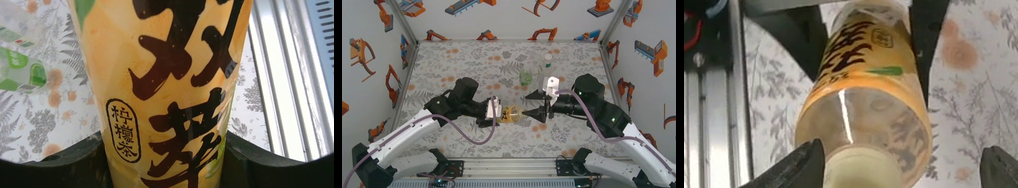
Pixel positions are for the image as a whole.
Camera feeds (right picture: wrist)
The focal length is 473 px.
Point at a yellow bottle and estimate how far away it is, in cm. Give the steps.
Pixel: (866, 90)
Edge pixels: (795, 132), (925, 105)
Size in pixels = sqrt((925 - 795)^2 + (132 - 105)^2) = 133 px
Physical size: about 5.7 cm
Depth = focal length * physical size / size in pixels = 473 * 5.7 / 133 = 20.3 cm
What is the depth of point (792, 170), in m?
0.117
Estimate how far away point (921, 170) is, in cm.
21.3
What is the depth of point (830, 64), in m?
0.226
